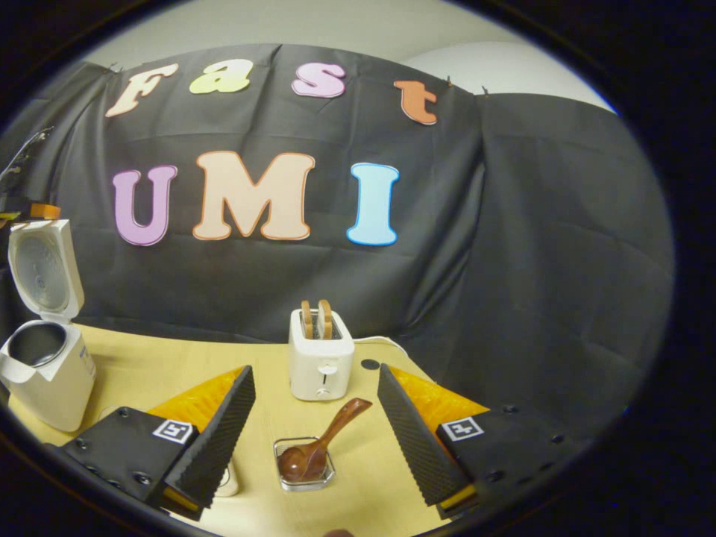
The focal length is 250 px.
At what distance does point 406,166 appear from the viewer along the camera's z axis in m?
0.81

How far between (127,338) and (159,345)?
0.427 ft

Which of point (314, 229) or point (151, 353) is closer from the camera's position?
point (151, 353)

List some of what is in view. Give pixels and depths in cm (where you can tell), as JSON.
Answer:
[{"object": "pale wooden table", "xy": [154, 373], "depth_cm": 36.8}, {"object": "white rice cooker", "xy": [46, 380]}, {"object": "wooden spoon", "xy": [318, 444], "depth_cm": 24.8}, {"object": "white toaster", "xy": [321, 358], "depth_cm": 41.9}, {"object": "small clear dish", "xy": [305, 486]}]

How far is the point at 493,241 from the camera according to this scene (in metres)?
0.78

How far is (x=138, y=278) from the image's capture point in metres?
0.54

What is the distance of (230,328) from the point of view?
72.3 centimetres

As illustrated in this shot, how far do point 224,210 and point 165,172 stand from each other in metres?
0.26

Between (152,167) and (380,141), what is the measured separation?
0.80 m

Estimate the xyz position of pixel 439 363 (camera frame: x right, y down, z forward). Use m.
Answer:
(0.336, 0.416, 0.841)

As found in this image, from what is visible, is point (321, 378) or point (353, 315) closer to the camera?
point (321, 378)

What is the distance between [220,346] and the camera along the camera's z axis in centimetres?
57.9

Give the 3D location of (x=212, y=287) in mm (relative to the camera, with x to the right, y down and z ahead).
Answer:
(-470, 70, 673)

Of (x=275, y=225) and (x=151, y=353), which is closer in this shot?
(x=151, y=353)

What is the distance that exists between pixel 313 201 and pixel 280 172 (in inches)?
6.09

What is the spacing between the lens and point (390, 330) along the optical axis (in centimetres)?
83.6

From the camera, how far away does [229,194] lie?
631 mm

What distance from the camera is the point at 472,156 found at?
32.77 inches
